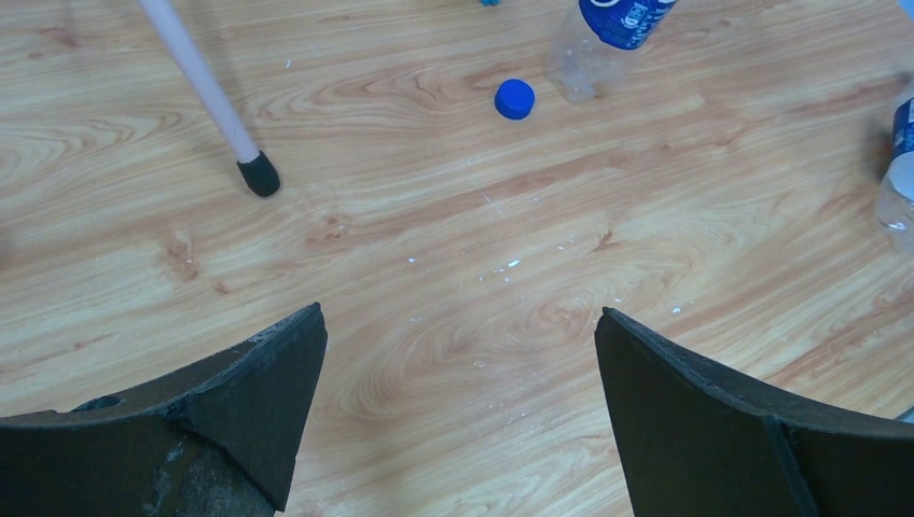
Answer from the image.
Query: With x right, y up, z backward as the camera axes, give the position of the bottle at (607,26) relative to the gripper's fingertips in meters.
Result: (0.096, 0.176, -0.161)
